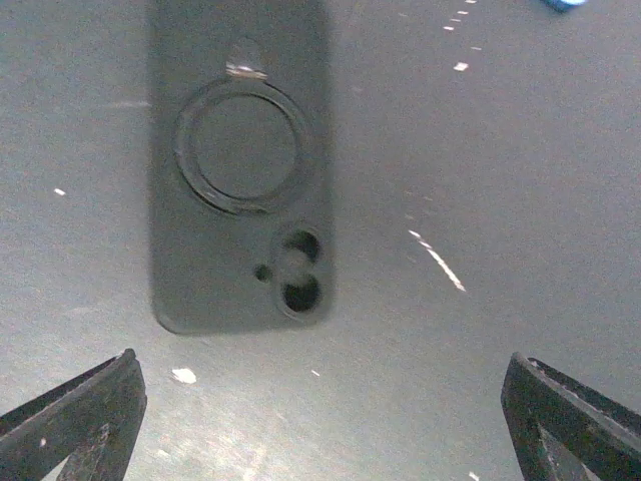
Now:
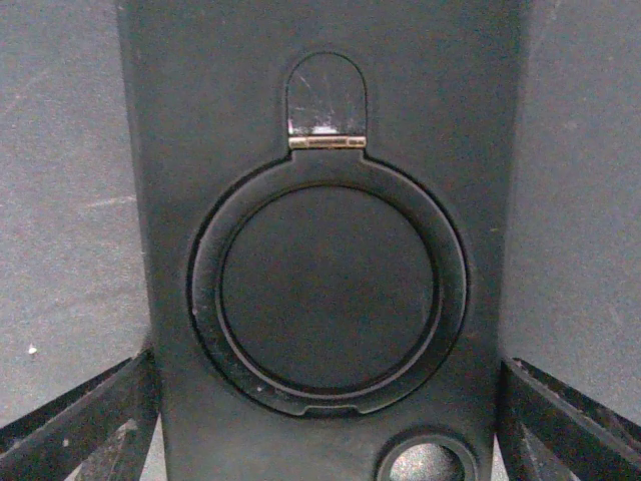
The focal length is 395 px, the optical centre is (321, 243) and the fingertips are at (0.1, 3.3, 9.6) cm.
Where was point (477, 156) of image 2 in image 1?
[314, 88]
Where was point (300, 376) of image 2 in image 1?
[233, 191]
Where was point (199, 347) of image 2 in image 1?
[178, 170]
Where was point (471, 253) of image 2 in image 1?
[314, 130]
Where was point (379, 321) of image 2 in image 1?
[272, 163]
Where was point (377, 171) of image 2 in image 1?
[270, 90]
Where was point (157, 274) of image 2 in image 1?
[158, 130]
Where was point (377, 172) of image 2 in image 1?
[270, 91]
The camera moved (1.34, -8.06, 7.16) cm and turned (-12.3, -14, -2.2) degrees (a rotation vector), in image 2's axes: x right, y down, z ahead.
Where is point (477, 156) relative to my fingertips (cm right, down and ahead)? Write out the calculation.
Same point in image 1: (314, 88)
Lens distortion: small
With the camera's turn undone = (314, 88) rotated by (12.3, 14, 2.2) degrees = (426, -26)
Parallax in y = -26 - 156 = -182 px
Pixels from centre = -26 - 243 = -269 px
Depth = (focal length * move down - pixels from centre * move ahead) / parallax = (395 * (-8.06) - (-269) * 7.16) / (-182) = (-3183.7 - (-1926.04)) / (-182) = -1257.66 / (-182) = 6.9 cm
Right of the camera = (x - centre x) * depth / focal length = (477 - 321) * 6.9 / 395 = 2.7 cm
Down from the camera = (y - centre y) * depth / focal length = (156 - 243) * 6.9 / 395 = -1.5 cm
From the fingertips = (right, down, depth) - fingertips = (2.7, -1.5, 6.9) - (0.1, 3.3, 9.6) = (2.6, -4.8, -2.7) cm
Between the fingers? no
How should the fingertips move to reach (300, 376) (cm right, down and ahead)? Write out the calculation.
Same point in image 1: (233, 191)
Lens distortion: small
With the camera's turn undone = (233, 191) rotated by (12.3, 14, 2.2) degrees = (333, 101)
Parallax in y = 101 - 376 = -275 px
Pixels from centre = 101 - 243 = -142 px
Depth = (focal length * move down - pixels from centre * move ahead) / parallax = (395 * (-8.06) - (-142) * 7.16) / (-275) = (-3183.7 - (-1016.72)) / (-275) = -2166.98 / (-275) = 7.9 cm
Right of the camera = (x - centre x) * depth / focal length = (300 - 321) * 7.9 / 395 = -0.4 cm
Down from the camera = (y - centre y) * depth / focal length = (376 - 243) * 7.9 / 395 = 2.7 cm
From the fingertips = (right, down, depth) - fingertips = (-0.4, 2.7, 7.9) - (0.1, 3.3, 9.6) = (-0.5, -0.6, -1.7) cm
Between the fingers? maybe
